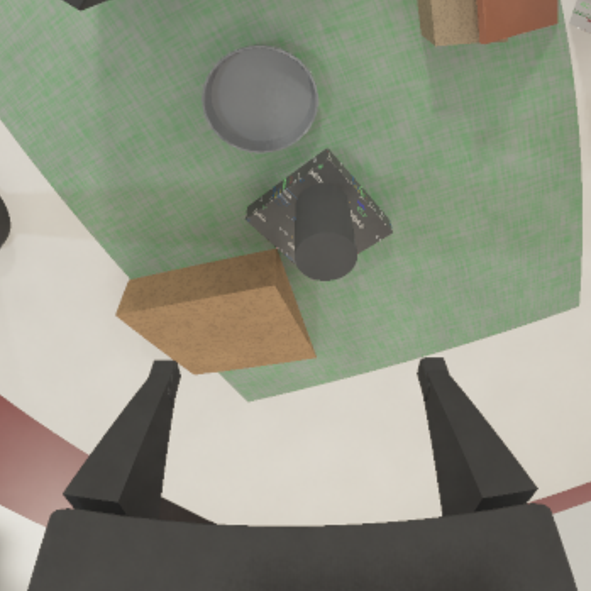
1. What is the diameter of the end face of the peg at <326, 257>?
4.1 cm
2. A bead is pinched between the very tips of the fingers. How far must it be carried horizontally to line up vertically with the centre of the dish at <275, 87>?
3.7 cm
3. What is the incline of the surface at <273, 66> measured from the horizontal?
0°
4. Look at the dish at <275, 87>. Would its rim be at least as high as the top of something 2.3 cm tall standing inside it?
no
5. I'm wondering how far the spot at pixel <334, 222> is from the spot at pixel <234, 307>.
13.3 cm
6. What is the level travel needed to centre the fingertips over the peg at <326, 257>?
5.9 cm
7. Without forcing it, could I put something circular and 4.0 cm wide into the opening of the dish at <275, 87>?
yes
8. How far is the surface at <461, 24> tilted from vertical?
90°
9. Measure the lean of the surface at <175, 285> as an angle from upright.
0°
